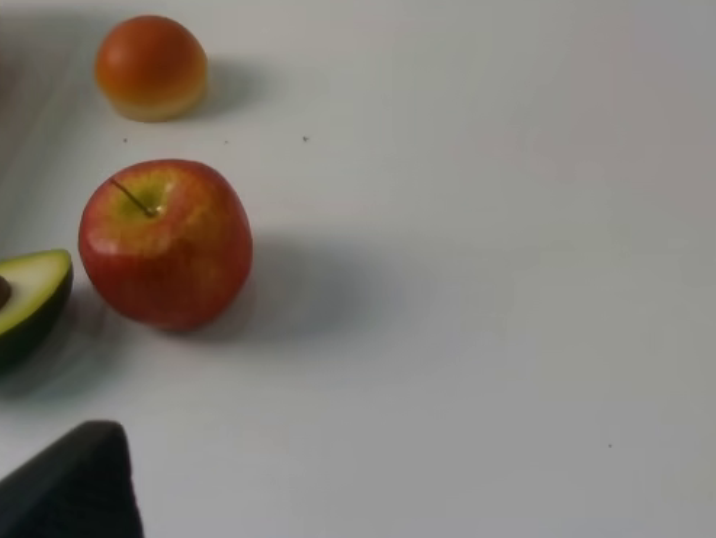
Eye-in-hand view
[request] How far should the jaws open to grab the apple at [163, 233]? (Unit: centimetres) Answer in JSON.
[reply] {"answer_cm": 7.4}
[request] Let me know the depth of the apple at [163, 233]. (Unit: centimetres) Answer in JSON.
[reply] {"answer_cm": 40.2}
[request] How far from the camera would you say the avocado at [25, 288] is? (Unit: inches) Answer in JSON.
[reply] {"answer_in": 16.7}
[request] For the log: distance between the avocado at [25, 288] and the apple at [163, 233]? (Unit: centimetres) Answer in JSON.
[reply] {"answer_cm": 7.9}
